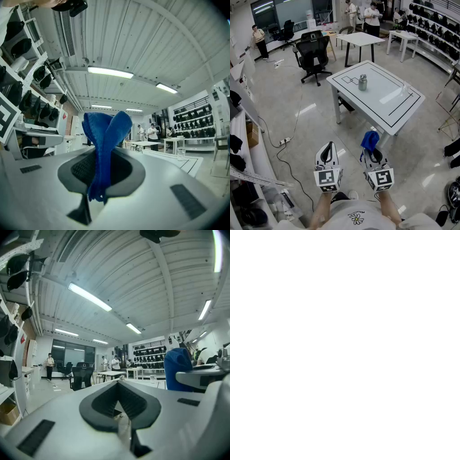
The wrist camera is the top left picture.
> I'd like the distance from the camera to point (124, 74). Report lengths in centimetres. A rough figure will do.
160 cm.
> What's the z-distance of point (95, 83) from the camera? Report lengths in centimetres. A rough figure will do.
240 cm.
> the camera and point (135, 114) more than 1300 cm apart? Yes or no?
No.
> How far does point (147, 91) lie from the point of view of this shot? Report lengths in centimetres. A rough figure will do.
293 cm.
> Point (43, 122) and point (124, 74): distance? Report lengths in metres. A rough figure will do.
2.04 m.
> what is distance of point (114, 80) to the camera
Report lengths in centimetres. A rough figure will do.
232 cm.
